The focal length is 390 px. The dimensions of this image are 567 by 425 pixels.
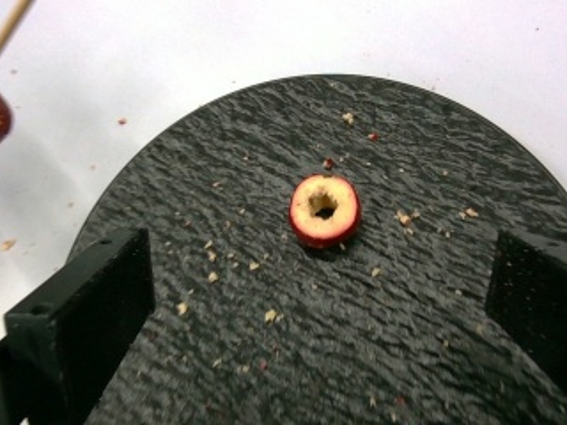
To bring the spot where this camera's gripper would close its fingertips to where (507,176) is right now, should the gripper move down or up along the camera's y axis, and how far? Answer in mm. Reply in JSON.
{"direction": "up", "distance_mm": 20}

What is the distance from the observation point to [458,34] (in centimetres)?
20.1

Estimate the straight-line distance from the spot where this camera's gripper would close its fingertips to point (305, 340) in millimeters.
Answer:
59

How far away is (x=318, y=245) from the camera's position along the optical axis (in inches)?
5.98

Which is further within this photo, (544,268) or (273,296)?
(273,296)

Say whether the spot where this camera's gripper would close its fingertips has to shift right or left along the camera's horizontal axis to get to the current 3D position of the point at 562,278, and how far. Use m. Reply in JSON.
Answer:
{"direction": "right", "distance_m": 0.044}

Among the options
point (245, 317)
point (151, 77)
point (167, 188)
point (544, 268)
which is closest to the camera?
point (544, 268)

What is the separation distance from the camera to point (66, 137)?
23.0 centimetres

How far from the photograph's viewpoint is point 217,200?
17.8 cm

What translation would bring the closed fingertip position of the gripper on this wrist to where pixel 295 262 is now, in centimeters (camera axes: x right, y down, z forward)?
(-0.4, 1.5, 5.1)

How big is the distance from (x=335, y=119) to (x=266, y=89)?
37 mm

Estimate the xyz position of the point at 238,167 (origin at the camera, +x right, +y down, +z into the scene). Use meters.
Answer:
(-0.021, -0.021, 0.181)

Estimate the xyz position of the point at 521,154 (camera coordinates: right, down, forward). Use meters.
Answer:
(0.092, -0.022, 0.147)

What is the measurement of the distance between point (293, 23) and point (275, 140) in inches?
3.63

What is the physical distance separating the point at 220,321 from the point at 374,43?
6.51 inches

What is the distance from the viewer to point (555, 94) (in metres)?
0.177

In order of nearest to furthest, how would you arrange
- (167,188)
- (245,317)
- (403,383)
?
(403,383), (245,317), (167,188)

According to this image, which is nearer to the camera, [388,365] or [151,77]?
[388,365]

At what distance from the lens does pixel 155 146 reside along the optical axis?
185 millimetres

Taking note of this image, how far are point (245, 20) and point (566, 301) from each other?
0.227 meters

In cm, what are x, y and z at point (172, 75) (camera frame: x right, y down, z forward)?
(-6.7, -8.3, 23.2)

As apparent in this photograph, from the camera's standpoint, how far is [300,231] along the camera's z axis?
0.494ft

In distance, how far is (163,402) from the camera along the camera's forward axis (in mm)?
150

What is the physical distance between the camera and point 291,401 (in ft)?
0.470

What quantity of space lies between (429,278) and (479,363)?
0.033 meters

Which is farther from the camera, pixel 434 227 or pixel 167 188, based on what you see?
pixel 167 188

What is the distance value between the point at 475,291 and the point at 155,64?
0.216 metres
